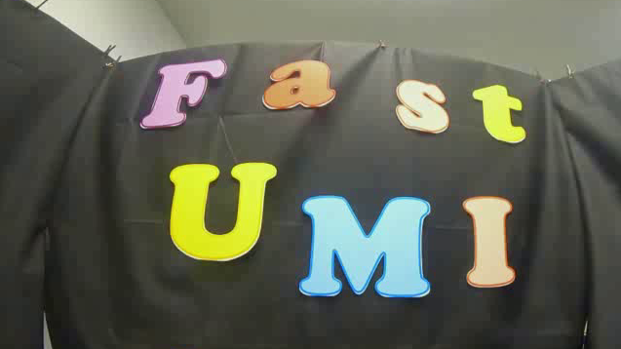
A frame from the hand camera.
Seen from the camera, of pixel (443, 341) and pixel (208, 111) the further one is pixel (208, 111).
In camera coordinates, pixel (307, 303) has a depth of 71.8 cm.
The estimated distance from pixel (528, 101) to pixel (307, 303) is 108.3 cm.
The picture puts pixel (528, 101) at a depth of 92.1 cm.
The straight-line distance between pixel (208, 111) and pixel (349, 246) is 63.2 cm.
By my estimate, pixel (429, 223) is 78.1 cm from the camera.
